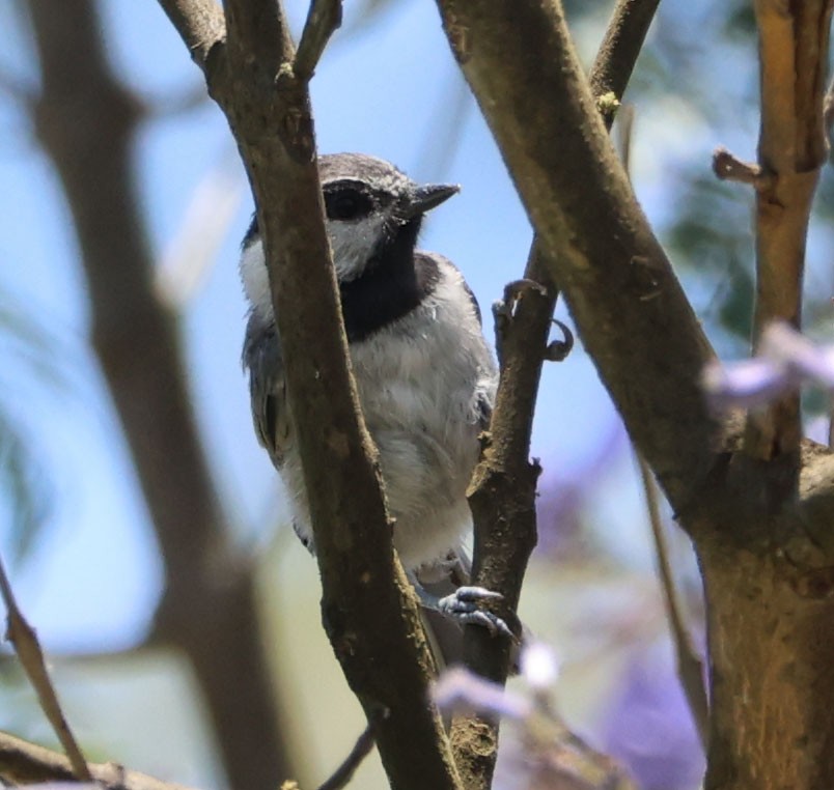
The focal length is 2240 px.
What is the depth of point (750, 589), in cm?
26.7
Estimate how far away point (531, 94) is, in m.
0.26
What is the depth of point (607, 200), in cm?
26.6
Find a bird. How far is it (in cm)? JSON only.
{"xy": [389, 369], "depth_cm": 42.9}
